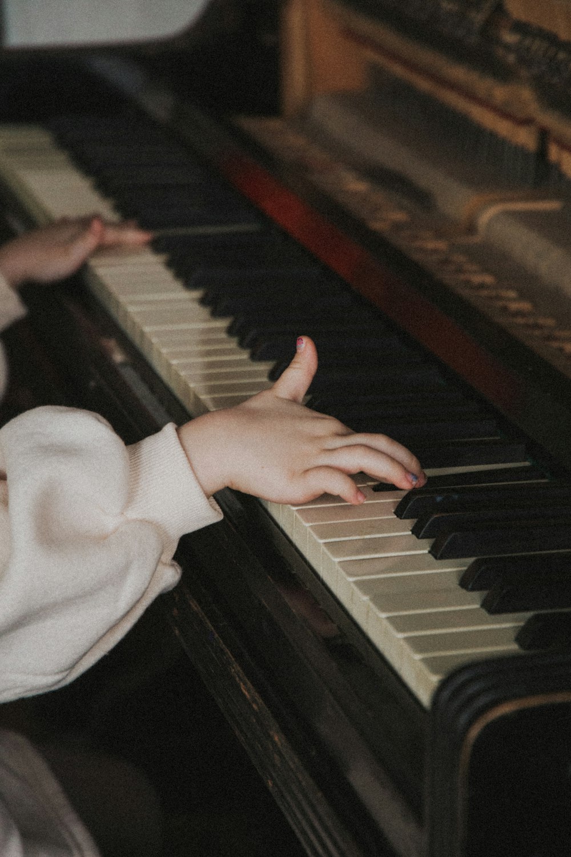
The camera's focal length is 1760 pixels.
Is the white piano key at <454, 621> or the ribbed knit cuff at <167, 486> the nearer one?
Answer:
the white piano key
Is pixel <549, 556> or pixel <496, 353> the nearer one?
Answer:
pixel <549, 556>
What's the depth of pixel <274, 415> in this frame?
Answer:
41.9 inches
Camera distance of pixel <36, 464>?
Answer:
41.0 inches
